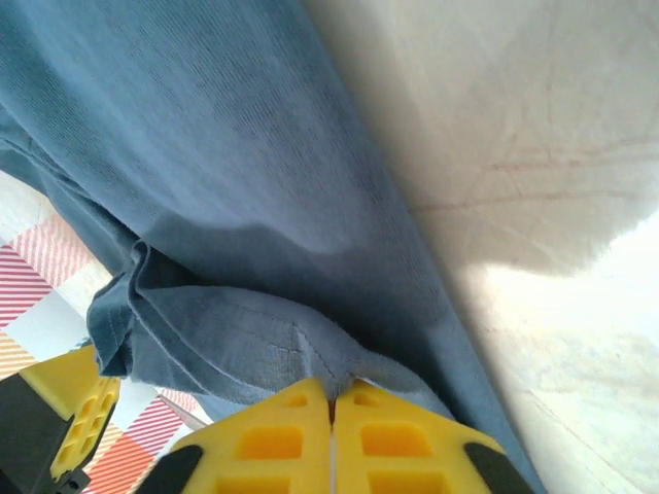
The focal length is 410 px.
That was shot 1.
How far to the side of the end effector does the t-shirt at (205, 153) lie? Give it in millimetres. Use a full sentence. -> In the left-right direction, the t-shirt at (205, 153) is displaced from the claw by 31 millimetres to the left.
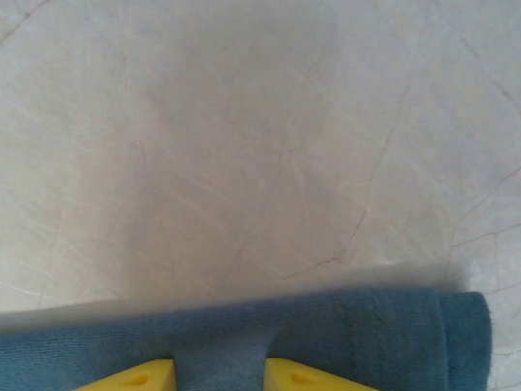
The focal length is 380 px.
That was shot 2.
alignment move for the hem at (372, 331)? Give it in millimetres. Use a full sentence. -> Relative to where the gripper currently aims, the hem at (372, 331) lies 32 millimetres to the right and 19 millimetres up.
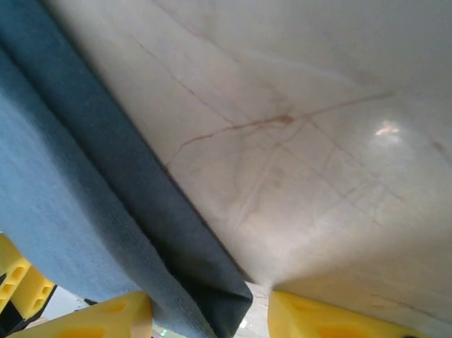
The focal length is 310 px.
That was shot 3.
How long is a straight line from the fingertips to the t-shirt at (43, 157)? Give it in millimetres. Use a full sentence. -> The t-shirt at (43, 157) lies roughly 61 millimetres from the fingertips.
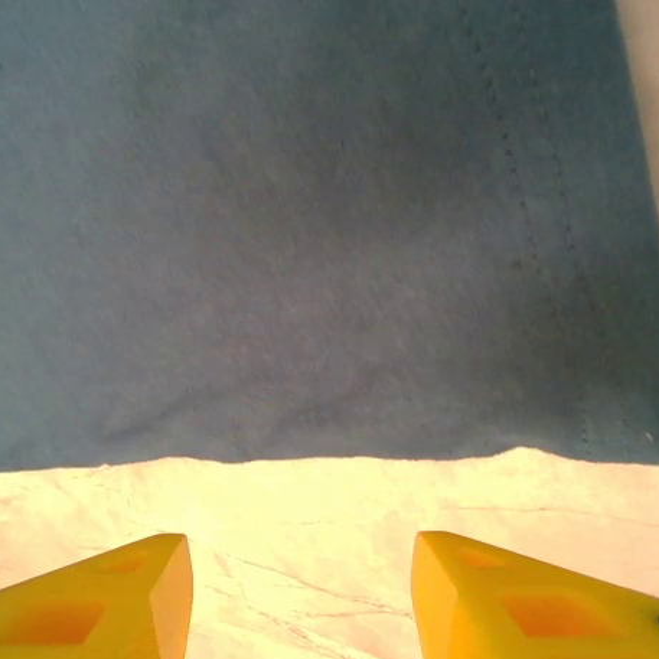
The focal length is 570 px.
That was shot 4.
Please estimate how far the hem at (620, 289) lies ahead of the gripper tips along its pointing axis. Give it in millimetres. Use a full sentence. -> The hem at (620, 289) lies ahead of the gripper tips, along the gripper axis, by 19 millimetres.
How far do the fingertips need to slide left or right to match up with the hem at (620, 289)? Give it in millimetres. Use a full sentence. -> The horizontal offset in the image from the tool tip to the hem at (620, 289) is 52 millimetres to the right.
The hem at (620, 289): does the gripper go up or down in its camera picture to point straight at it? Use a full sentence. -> In the gripper's camera frame, the direction toward the hem at (620, 289) is up.
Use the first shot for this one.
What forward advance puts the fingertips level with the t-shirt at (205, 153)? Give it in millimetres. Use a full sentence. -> Only counting the approach direction, the t-shirt at (205, 153) is forward of the fingertip plane by 30 millimetres.
